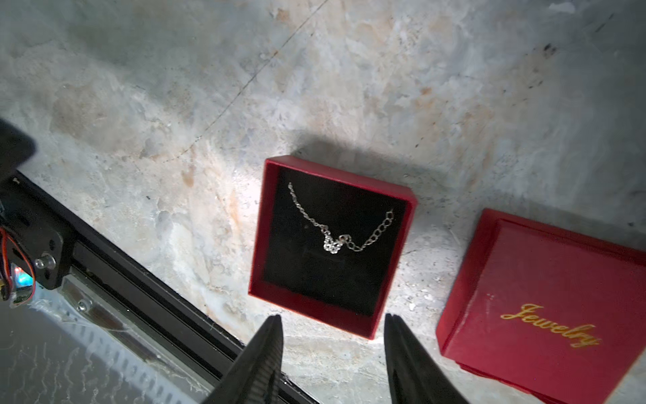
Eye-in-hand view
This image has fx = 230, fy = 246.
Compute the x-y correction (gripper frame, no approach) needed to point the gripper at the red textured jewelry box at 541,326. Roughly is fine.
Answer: 11 centimeters right / 2 centimeters down
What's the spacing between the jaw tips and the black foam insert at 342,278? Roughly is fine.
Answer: ~6 centimeters
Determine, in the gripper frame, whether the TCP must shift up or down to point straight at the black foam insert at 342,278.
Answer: down
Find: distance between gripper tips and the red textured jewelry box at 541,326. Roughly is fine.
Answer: ~11 centimeters
